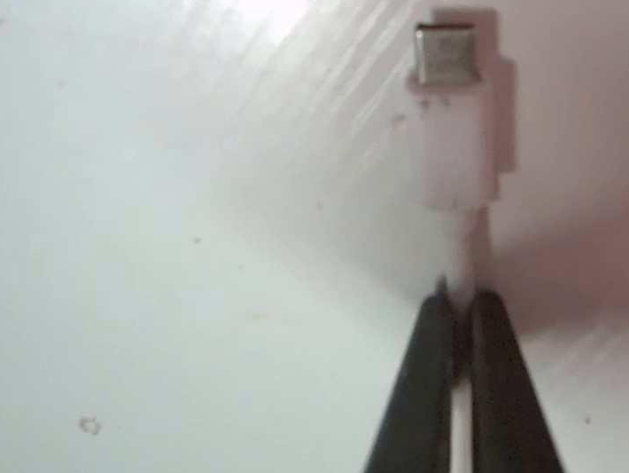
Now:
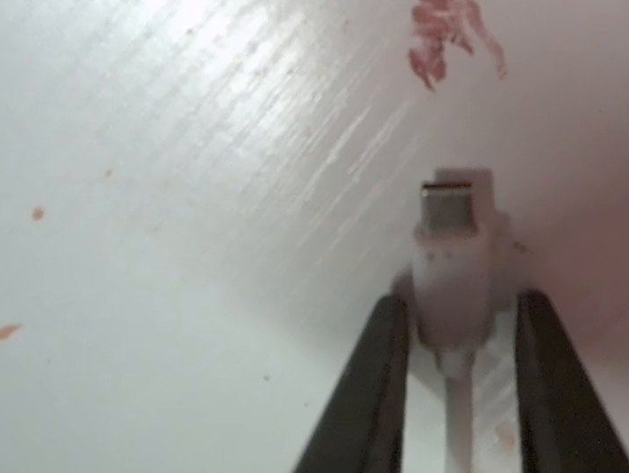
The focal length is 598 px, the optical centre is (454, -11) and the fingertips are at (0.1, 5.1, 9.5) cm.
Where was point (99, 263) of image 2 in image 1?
[10, 119]
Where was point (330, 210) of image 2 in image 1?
[244, 63]
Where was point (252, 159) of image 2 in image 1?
[152, 5]
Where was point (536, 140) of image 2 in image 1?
out of view
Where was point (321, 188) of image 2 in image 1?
[231, 38]
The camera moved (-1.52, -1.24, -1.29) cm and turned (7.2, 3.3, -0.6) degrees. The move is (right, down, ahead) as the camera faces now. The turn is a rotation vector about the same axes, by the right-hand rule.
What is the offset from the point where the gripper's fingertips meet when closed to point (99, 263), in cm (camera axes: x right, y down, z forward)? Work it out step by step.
In image 1: (10, 119)
Lens distortion: small
Corrected for the turn = (10, 119) rotated by (-7.2, -3.3, 0.6) degrees = (-66, 203)
Disparity in x = -66 - 99 = -165 px
Pixels from centre = -66 - 454 = -520 px
Depth = (focal length * move right - pixels from centre * move ahead) / disparity = (598 * (-1.52) - (-520) * (-1.29)) / (-165) = (-908.96 - 670.8) / (-165) = -1579.76 / (-165) = 9.6 cm
Right of the camera: about -5.7 cm
Down from the camera: about 4.1 cm
Offset = (right, down, depth) - fingertips = (-5.7, 4.1, 9.6) - (0.1, 5.1, 9.5) = (-5.8, -1.0, 0.1) cm
Between the fingers? no
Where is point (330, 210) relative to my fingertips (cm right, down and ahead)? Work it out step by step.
In image 1: (244, 63)
Lens distortion: small
Corrected for the turn = (244, 63) rotated by (-7.2, -3.3, 0.6) degrees = (198, 141)
Disparity in x = 198 - 330 = -132 px
Pixels from centre = 198 - 454 = -256 px
Depth = (focal length * move right - pixels from centre * move ahead) / disparity = (598 * (-1.52) - (-256) * (-1.29)) / (-132) = (-908.96 - 330.24) / (-132) = -1239.2 / (-132) = 9.4 cm
Right of the camera: about -2.0 cm
Down from the camera: about 3.2 cm
Offset = (right, down, depth) - fingertips = (-2.0, 3.2, 9.4) - (0.1, 5.1, 9.5) = (-2.1, -1.9, -0.1) cm
Between the fingers? maybe
